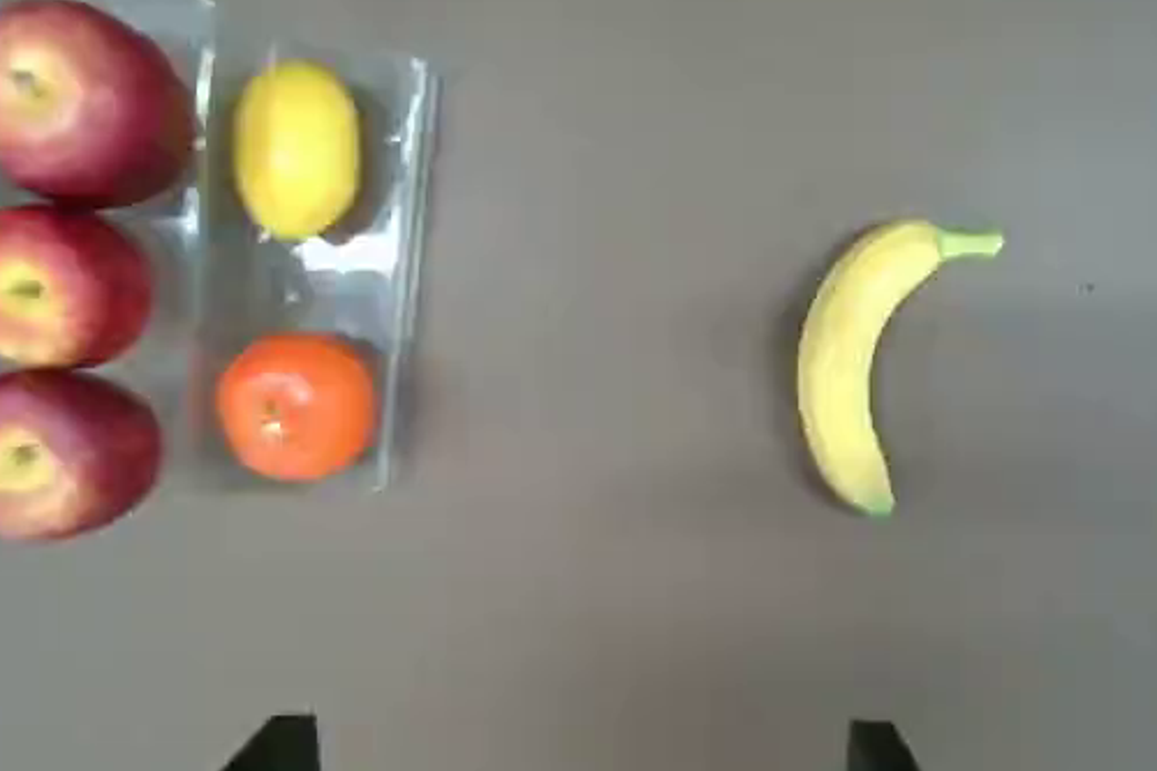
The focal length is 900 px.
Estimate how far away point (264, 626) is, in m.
0.538
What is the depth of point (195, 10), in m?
0.427
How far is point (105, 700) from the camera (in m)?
0.544
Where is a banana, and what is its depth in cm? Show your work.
Location: (896, 255)
Edges: (823, 475), (928, 223)
Apparent span = √((928 − 823)² + (475 − 223)²) = 273 px
Actual span ≈ 14.8 cm
Depth = focal length × actual span ÷ apparent span = 900 × 14.8 ÷ 273 = 48.8 cm
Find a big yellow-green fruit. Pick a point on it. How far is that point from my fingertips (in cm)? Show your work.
Where the fingertips would meet: at (588, 732), depth ≈ 15.6 cm
Big yellow-green fruit: at (295, 114), depth ≈ 42.2 cm
Forward = object depth − fingertip depth = 42.2 − 15.6 = 26.6 cm
Right of the fingertips ≈ -15.3 cm
Down from the fingertips ≈ -20.5 cm
Distance = √(forward² + right² + down²) = √(26.6² + (-15.3)² + (-20.5)²) = 36.9 cm
